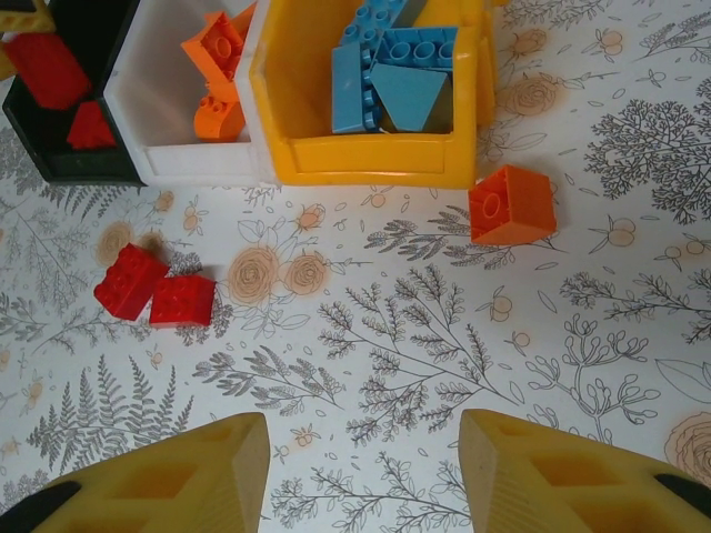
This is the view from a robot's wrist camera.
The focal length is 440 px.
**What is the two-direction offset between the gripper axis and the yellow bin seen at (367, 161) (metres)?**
You'd move 0.005 metres to the right and 0.023 metres up.

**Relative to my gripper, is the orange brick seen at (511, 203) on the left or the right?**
Confirmed: right.

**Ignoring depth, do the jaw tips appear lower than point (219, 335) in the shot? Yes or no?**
Yes.

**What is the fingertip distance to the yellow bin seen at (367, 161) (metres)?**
About 0.172 metres.

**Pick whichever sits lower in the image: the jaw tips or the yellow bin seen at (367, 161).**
In the image, the jaw tips appear lower than the yellow bin seen at (367, 161).

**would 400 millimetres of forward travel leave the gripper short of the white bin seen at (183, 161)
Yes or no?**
No

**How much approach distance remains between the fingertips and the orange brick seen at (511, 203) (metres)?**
Something like 0.130 metres.

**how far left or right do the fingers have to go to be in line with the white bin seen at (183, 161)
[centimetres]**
It's 11.7 centimetres to the left.

